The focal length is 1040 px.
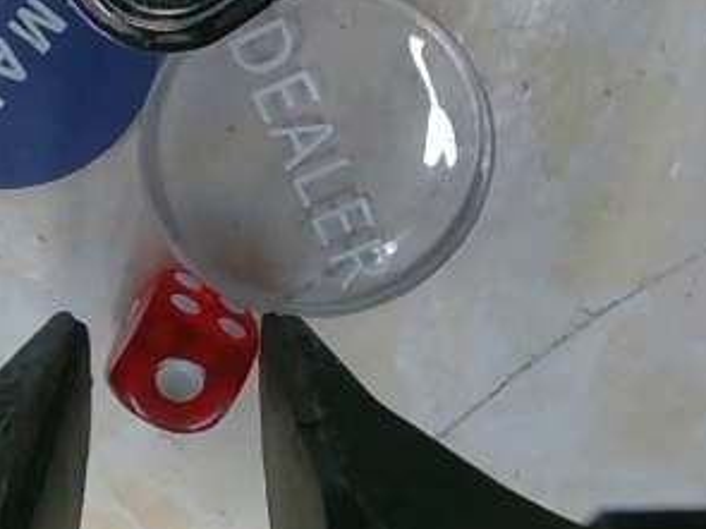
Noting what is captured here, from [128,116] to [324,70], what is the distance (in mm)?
28

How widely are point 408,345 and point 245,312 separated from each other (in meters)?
0.03

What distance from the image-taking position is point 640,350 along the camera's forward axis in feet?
0.56

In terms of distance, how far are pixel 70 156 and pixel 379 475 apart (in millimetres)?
76

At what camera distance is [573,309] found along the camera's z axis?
166 mm

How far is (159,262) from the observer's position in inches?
6.09

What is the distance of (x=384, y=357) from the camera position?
166 mm

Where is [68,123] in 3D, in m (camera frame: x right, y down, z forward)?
(-0.040, -0.020, 0.141)

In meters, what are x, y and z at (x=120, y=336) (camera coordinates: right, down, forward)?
(-0.035, 0.011, 0.154)

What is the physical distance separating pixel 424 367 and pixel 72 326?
59 millimetres

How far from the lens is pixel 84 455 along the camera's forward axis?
0.452ft

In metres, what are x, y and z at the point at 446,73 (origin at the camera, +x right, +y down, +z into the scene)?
(0.013, -0.027, 0.147)

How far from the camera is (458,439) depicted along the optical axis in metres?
0.17

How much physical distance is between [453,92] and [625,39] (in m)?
0.03

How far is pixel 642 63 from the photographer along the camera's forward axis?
151mm

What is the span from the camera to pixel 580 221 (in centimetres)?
16.0

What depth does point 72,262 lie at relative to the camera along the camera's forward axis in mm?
154

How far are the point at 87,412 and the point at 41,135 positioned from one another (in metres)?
0.04
